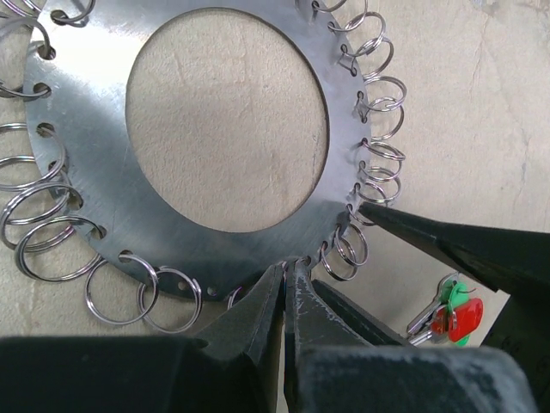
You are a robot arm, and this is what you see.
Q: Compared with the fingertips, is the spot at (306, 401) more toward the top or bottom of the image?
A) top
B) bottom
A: B) bottom
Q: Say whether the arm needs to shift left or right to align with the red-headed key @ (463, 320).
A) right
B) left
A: A) right
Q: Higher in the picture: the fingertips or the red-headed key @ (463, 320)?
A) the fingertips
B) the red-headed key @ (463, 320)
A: A) the fingertips
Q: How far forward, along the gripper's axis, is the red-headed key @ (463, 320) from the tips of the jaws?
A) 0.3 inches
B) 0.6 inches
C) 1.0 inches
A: C) 1.0 inches
